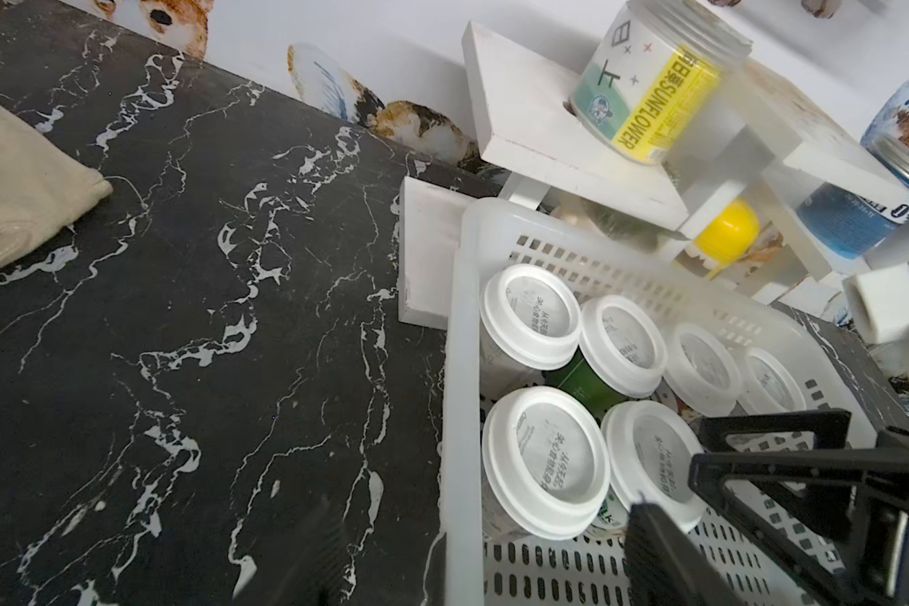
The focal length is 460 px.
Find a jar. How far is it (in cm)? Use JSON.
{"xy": [665, 52], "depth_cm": 27.6}
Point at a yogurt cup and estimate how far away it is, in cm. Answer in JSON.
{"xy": [542, 441], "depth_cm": 23.8}
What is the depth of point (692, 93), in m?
0.289
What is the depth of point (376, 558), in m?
0.247
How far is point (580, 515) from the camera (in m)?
0.217
